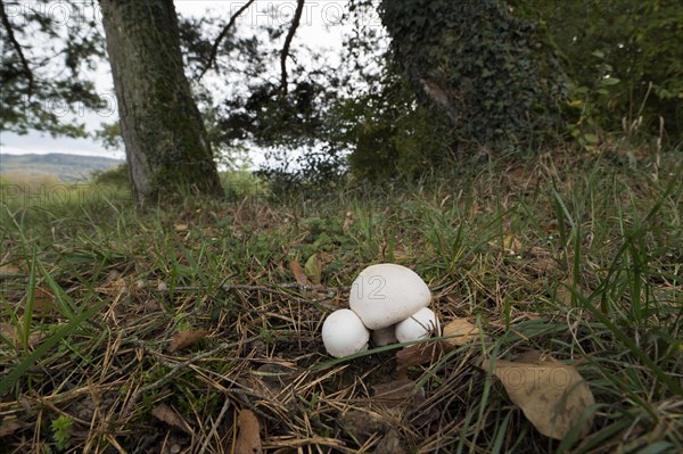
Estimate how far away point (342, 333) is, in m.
0.26
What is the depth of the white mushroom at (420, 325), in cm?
26.2
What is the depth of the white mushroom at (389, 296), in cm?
26.4
